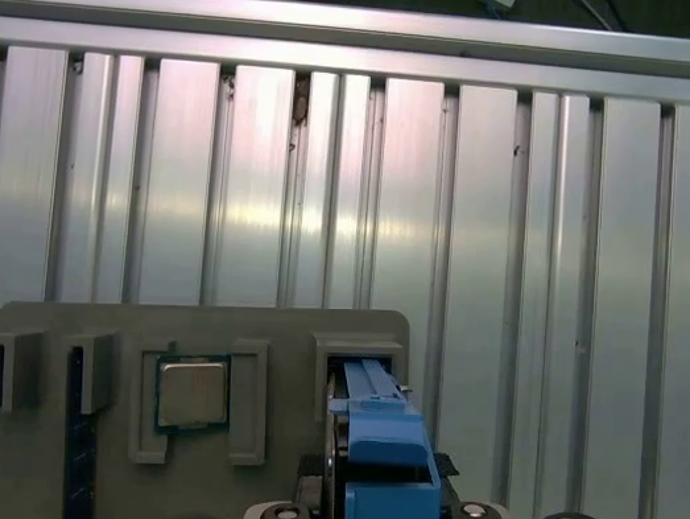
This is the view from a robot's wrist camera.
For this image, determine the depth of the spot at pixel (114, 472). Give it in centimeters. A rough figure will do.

Approximately 25 cm.

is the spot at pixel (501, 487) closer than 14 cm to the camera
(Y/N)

N

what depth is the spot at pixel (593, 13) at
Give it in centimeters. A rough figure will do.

Depth: 118 cm.

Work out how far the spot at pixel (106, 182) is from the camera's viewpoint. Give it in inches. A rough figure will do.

That's 11 in.

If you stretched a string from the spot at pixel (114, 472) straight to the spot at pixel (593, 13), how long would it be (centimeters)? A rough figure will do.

Approximately 132 cm.

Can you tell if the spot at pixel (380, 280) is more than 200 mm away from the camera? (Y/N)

Y

